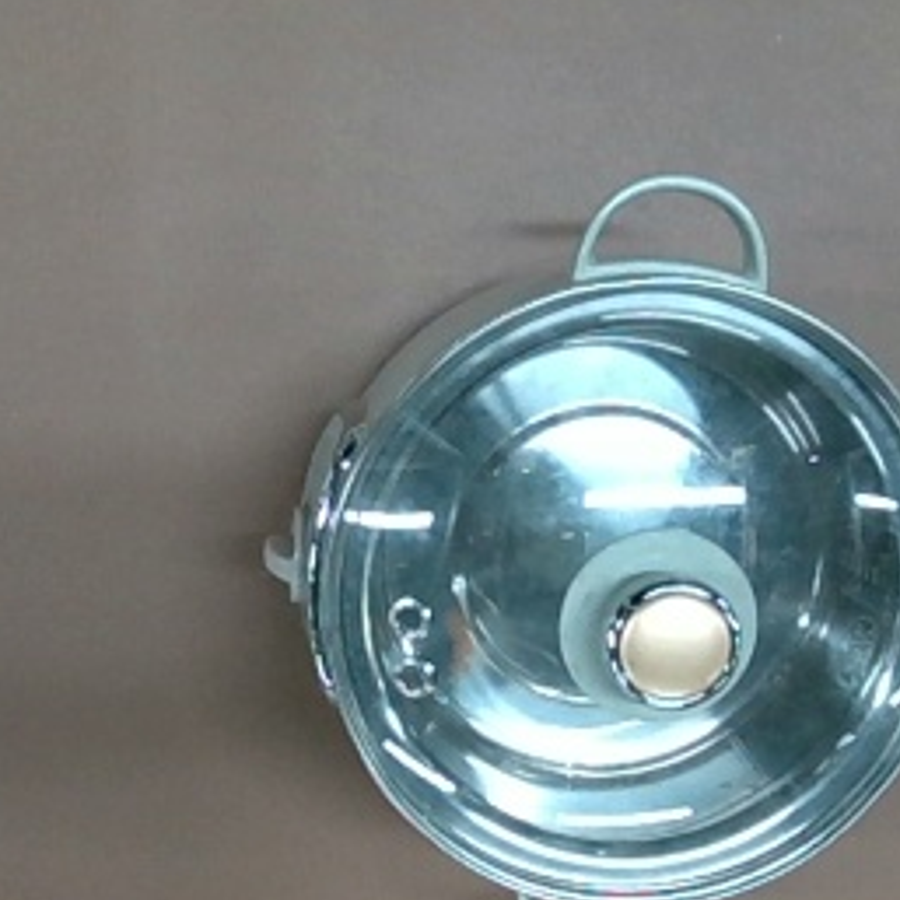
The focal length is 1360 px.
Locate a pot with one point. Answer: (x=639, y=621)
